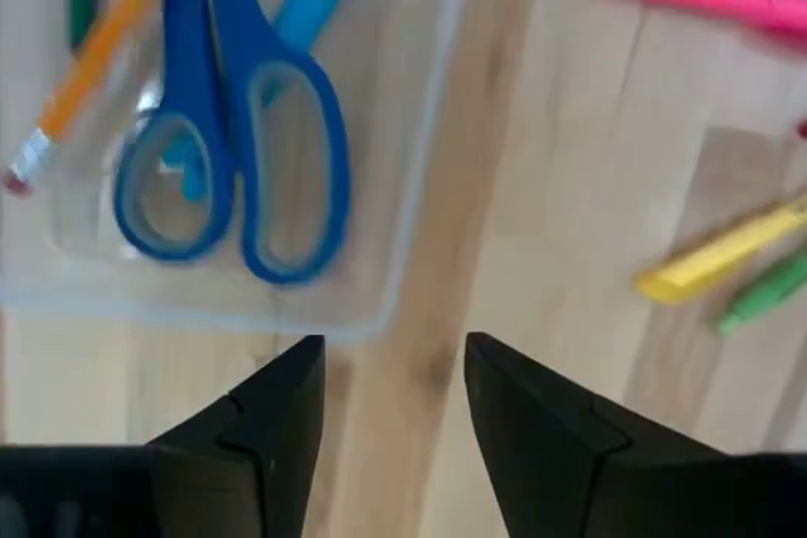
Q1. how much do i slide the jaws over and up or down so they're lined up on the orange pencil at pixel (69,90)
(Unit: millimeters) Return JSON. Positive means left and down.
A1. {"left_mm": 91, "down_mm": -58}

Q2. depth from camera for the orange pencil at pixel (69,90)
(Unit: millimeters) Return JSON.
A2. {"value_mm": 135}

